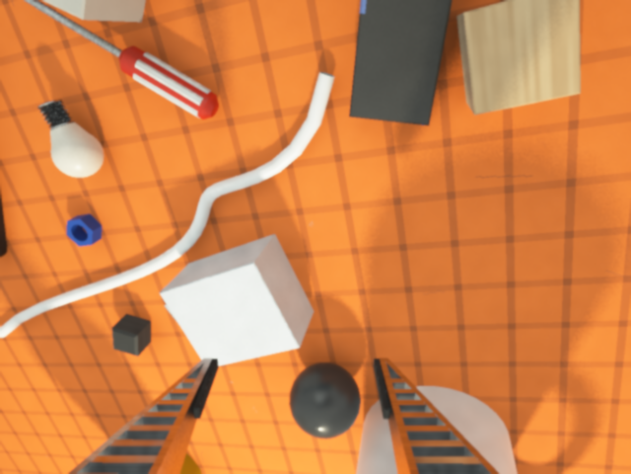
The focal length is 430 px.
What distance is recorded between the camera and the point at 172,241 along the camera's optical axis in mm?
240

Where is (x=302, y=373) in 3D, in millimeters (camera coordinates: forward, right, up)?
(235, -7, -75)

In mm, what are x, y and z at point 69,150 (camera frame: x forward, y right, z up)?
(204, -117, 41)

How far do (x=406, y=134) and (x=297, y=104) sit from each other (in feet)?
0.166

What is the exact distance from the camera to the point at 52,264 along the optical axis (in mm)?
268

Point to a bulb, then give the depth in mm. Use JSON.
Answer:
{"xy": [71, 142], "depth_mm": 205}

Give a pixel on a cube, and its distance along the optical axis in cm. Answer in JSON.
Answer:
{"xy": [131, 335], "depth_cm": 25.6}

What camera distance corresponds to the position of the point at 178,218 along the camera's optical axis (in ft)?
0.763

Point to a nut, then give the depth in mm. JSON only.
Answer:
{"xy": [79, 231], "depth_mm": 248}

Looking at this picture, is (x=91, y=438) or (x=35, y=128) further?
(x=91, y=438)

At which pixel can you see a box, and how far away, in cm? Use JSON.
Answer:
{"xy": [398, 59], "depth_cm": 15.7}

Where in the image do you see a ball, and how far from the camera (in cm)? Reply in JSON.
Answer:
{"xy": [324, 400], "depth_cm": 21.9}

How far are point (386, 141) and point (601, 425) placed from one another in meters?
0.191

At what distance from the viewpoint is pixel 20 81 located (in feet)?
0.718

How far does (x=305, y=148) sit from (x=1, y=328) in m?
0.257

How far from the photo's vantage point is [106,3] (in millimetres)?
166

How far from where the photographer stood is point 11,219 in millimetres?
260

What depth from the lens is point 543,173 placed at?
7.15 inches

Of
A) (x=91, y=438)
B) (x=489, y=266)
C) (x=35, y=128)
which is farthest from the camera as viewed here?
(x=91, y=438)

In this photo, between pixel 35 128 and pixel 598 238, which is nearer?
pixel 598 238

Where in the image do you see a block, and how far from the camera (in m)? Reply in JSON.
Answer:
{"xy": [241, 302], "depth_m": 0.206}

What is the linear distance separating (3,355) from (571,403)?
1.248ft

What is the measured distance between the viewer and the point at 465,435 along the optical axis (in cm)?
21.3
